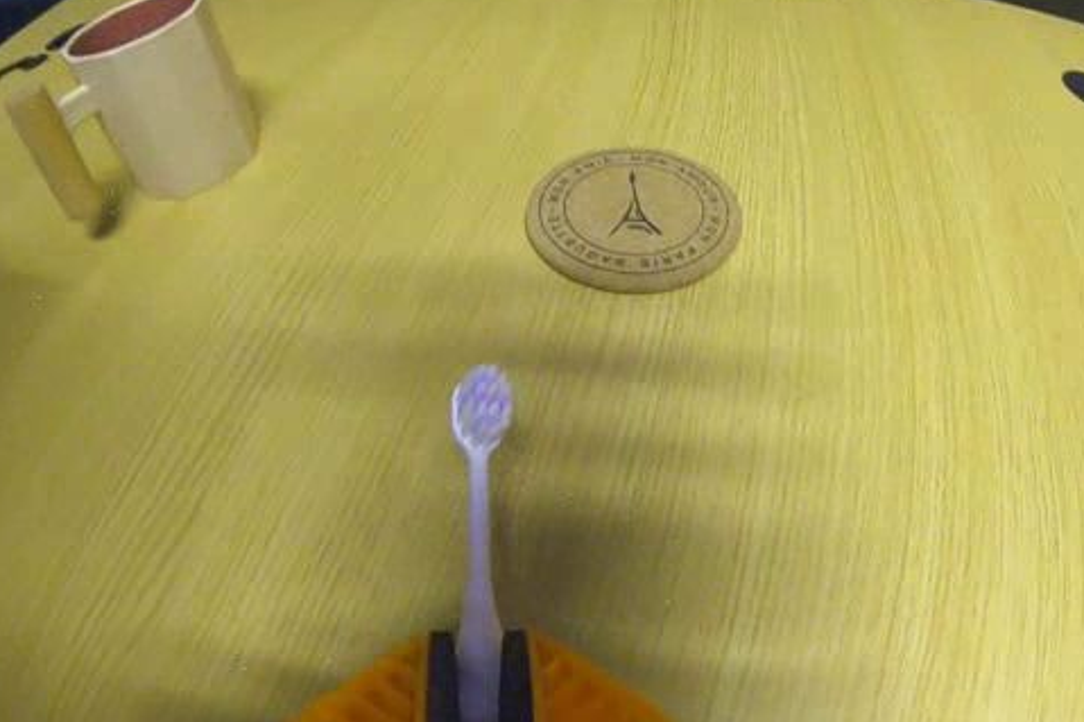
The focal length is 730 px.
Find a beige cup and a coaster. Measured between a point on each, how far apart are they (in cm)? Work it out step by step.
Beige cup: at (159, 87), depth ~ 30.2 cm
Coaster: at (632, 211), depth ~ 29.9 cm
Gap across the image ~ 22.2 cm
Depth gap = 30.2 - 29.9 = 0.3 cm
Total distance = sqrt(gap across the image**2 + depth gap**2) = sqrt(22.2**2 + 0.3**2) = 22.2 cm
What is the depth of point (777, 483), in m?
0.213
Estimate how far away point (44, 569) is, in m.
0.231
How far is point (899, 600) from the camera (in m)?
0.179
